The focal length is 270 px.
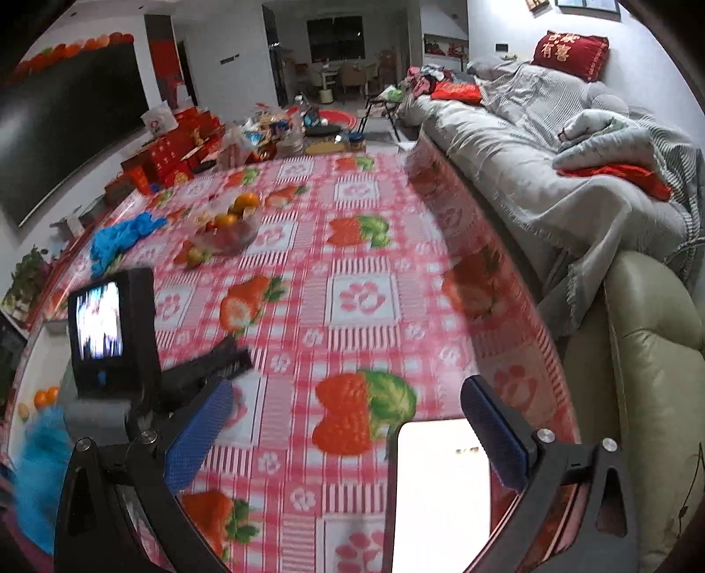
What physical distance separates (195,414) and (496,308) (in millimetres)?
255

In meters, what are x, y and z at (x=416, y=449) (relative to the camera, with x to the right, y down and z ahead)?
(0.052, 0.109, 0.174)

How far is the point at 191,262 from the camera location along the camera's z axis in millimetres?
341

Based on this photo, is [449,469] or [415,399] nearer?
[449,469]

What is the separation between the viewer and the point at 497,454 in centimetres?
7.1

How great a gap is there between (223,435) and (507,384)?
24.9cm

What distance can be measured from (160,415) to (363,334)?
0.188 m

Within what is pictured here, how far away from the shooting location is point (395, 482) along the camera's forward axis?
0.168 metres

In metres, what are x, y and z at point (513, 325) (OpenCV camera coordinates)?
(0.152, 0.022, 0.211)

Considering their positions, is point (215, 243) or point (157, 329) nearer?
point (157, 329)

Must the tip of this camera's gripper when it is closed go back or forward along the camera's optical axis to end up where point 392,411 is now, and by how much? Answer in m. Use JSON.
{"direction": "forward", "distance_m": 0.076}

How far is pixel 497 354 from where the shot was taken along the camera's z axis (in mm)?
214

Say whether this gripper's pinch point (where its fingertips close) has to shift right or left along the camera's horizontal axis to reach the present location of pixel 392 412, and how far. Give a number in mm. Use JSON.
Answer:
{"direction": "right", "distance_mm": 37}

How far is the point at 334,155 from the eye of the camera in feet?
1.831

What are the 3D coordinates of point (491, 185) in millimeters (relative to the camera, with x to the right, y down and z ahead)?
(591, -469, 907)

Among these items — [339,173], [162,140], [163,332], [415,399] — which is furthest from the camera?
[162,140]

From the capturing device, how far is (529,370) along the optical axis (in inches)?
7.17

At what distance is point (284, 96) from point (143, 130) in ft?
9.264

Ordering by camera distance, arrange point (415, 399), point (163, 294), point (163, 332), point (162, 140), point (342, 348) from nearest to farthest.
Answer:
point (415, 399), point (342, 348), point (163, 332), point (163, 294), point (162, 140)

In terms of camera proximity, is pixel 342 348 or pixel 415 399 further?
pixel 342 348

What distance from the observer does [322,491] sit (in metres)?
0.167

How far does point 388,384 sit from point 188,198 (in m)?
0.586

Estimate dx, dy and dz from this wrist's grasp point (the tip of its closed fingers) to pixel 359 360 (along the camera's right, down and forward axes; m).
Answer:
(0.011, 0.017, 0.109)

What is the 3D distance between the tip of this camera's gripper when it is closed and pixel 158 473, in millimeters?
96

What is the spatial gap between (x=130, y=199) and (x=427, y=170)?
0.761 meters

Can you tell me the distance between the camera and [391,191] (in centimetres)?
42.7

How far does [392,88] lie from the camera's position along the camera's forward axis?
186.8 centimetres
